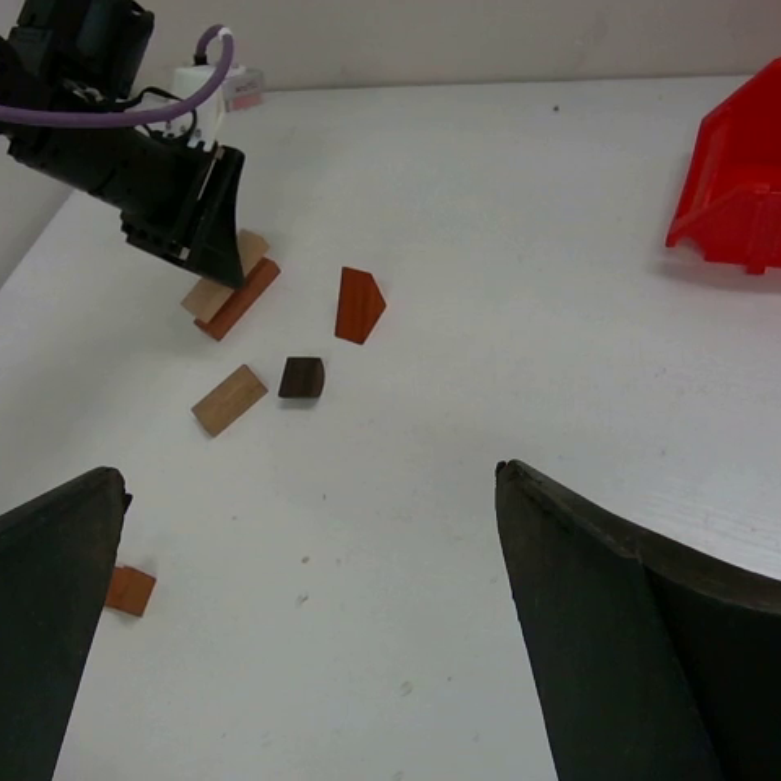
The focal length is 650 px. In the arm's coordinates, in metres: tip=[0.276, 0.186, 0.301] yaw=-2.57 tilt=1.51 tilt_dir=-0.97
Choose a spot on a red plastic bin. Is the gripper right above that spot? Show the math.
Red plastic bin: pixel (762, 204)
Spot straight below the gripper: (503, 699)
Gap right in the image ≈ 0.203 m
Gap up in the image ≈ 0.238 m
Image right, in the arm's axes = (cos(yaw), sin(yaw)) = (cos(-2.57), sin(-2.57)) = (-0.841, -0.541)
Image up, in the arm's axes = (-sin(yaw), cos(yaw)) = (0.541, -0.841)
Move = gap right * image right + gap up * image up = 0.203 * (-0.841, -0.541) + 0.238 * (0.541, -0.841) = (-0.042, -0.310) m
New position = tip + move = (0.276, 0.186) + (-0.042, -0.310) = (0.234, -0.124) m
Length of the move = sqrt((-0.042)^2 + (-0.310)^2) = 0.313 m
Lined up (within 0.02 m)? 0.313 >= 0.02, so no
